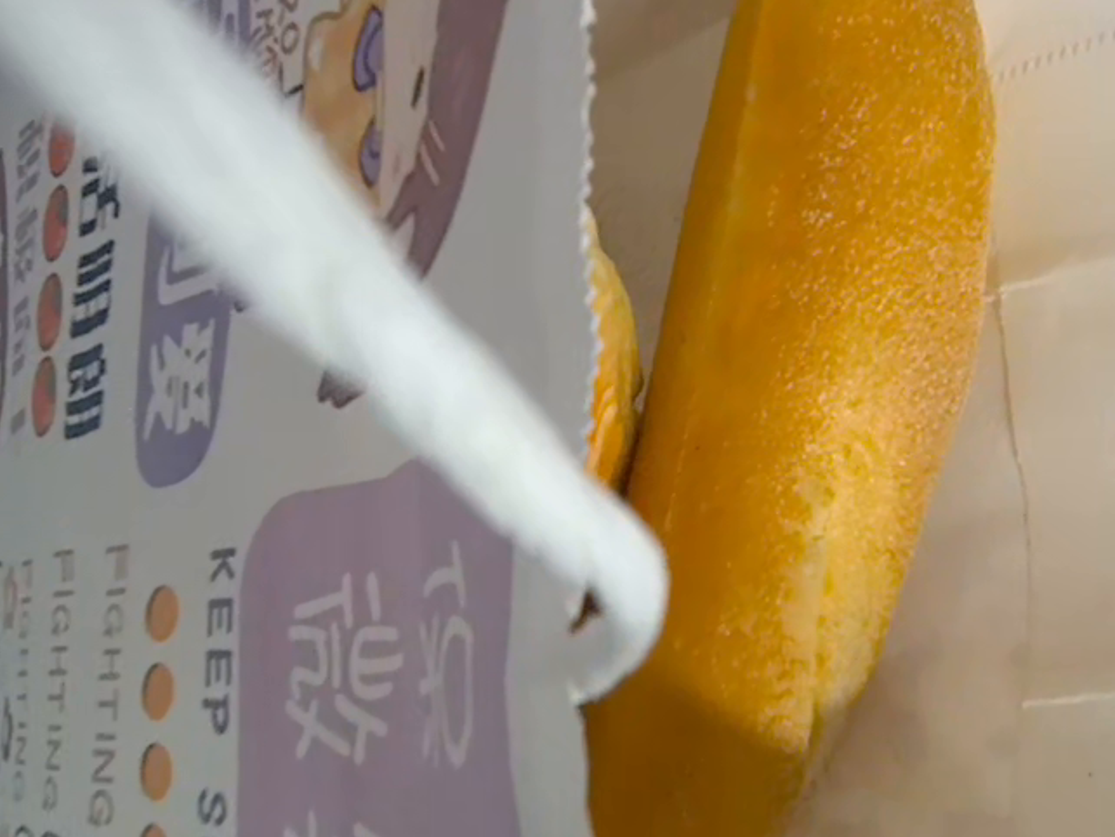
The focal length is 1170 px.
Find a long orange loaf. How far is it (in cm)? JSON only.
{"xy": [827, 263], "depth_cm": 17.6}
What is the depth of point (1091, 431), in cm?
20.1
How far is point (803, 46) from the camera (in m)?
0.176
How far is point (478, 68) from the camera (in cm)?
11.7
